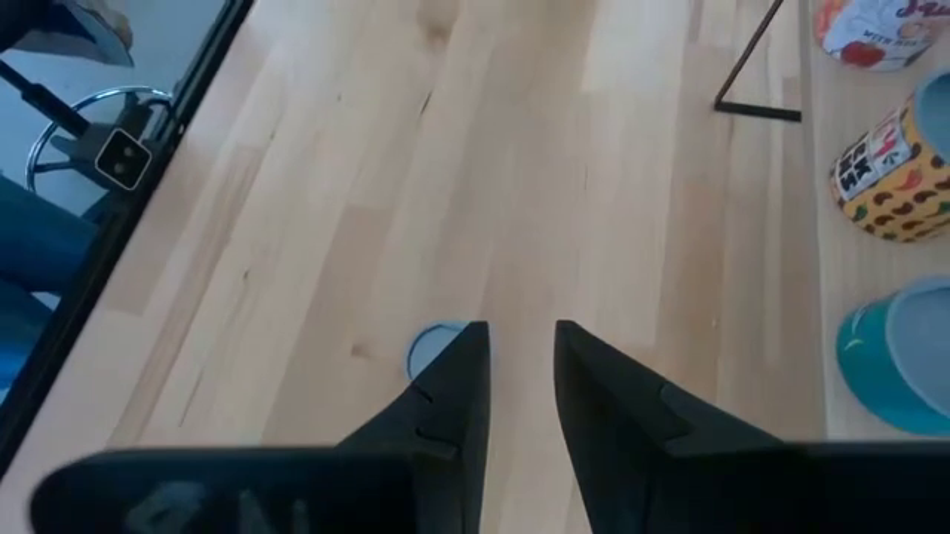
What's the approach-axis offset to the teal tin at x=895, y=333 from the fingertips? (Unit: centimeters) Don't use digits.

eight centimetres

Is 10 centimetres more than the distance from the fingertips to the yellow-orange can at x=892, y=168? (Y/N)

N

Left or right of the gripper: the teal tin?

right

